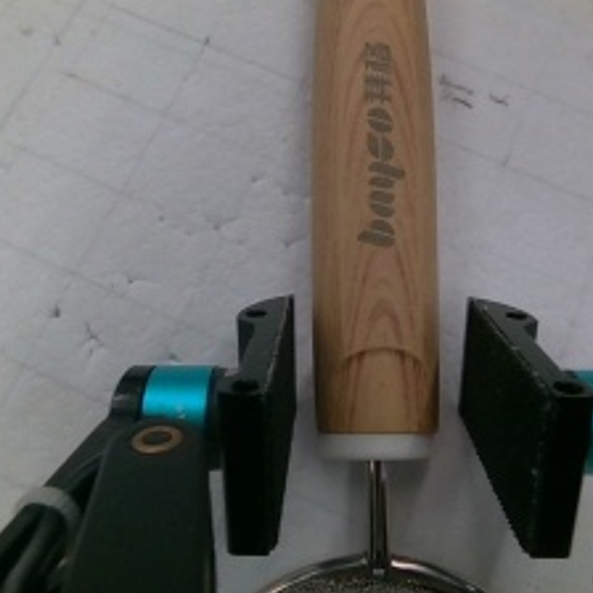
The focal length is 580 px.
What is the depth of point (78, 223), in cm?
11.7
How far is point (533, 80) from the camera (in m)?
0.127
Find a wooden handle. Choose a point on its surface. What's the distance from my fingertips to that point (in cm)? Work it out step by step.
Where the fingertips would meet: pixel (377, 350), depth: about 11.2 cm
Wooden handle: pixel (374, 125), depth: about 10.2 cm
Forward = object depth - fingertip depth = 10.2 - 11.2 = -1.0 cm
Right of the fingertips: about -0.1 cm
Down from the fingertips: about -4.1 cm
Total distance = sqrt(forward^2 + right^2 + down^2) = sqrt((-1.0)^2 + (-0.1)^2 + (-4.1)^2) = 4.2 cm
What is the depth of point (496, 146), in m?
0.123
